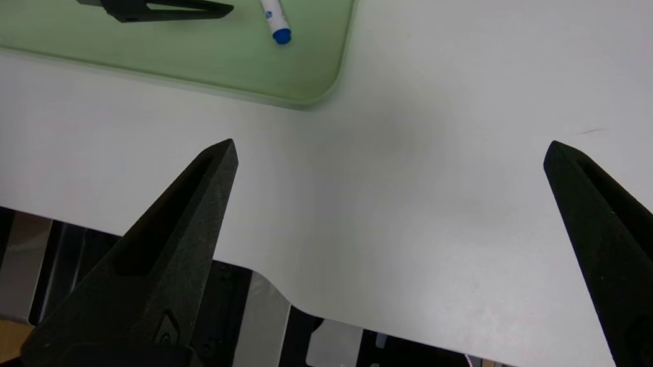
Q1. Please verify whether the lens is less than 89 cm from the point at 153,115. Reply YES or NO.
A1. YES

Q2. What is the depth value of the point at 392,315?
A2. 32.2 cm

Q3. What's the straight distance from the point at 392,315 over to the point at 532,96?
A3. 20.6 cm

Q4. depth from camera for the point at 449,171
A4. 31.6 cm

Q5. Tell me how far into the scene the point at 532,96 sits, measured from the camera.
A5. 30.4 cm

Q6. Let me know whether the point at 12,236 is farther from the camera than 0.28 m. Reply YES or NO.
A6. YES

